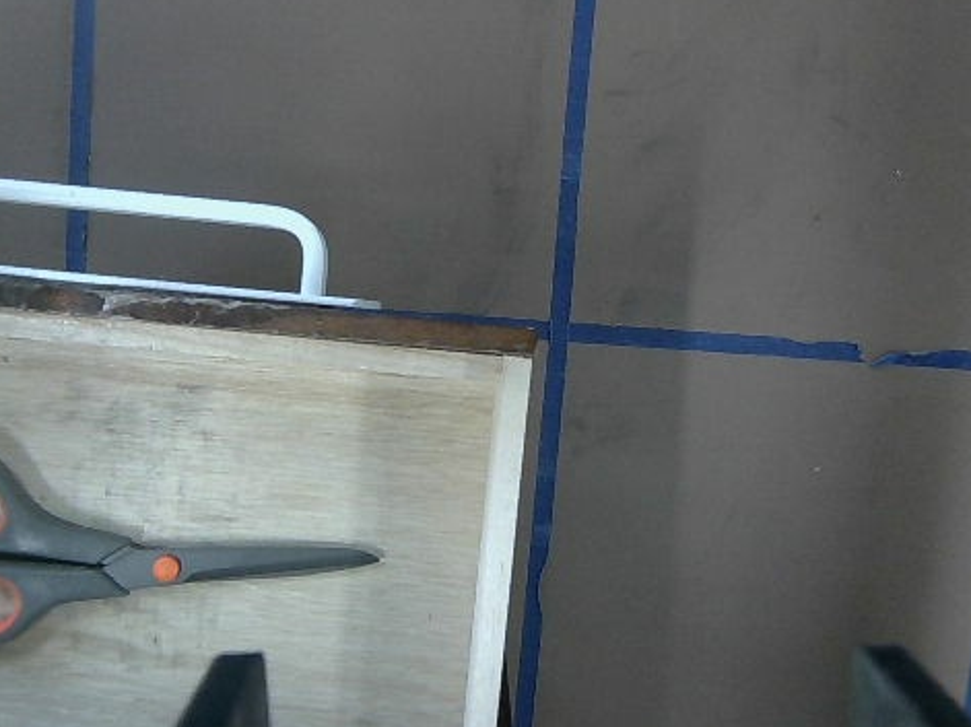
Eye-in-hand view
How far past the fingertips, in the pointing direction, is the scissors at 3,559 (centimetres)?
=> ~20.5 centimetres.
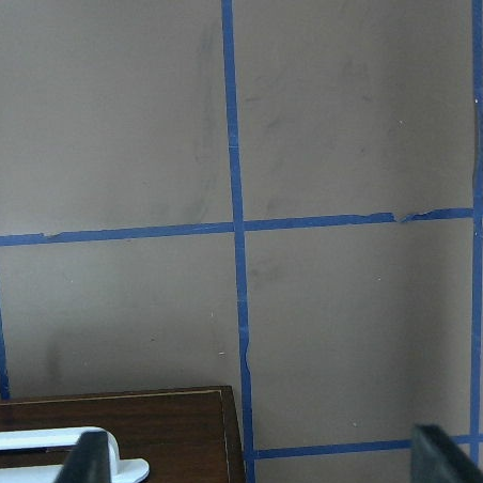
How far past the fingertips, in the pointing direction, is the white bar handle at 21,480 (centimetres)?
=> ~17.0 centimetres.
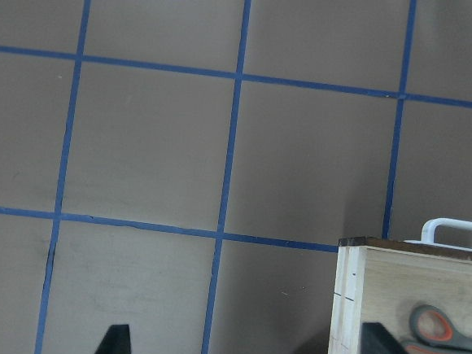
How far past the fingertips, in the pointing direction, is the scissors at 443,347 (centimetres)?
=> ~25.1 centimetres.
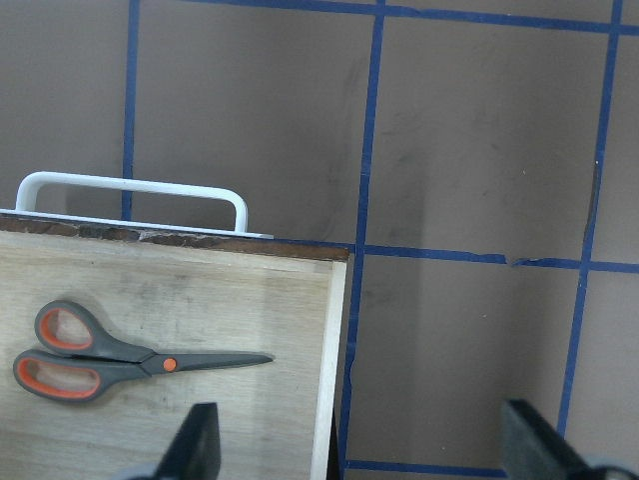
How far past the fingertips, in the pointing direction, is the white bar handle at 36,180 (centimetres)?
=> ~18.4 centimetres.
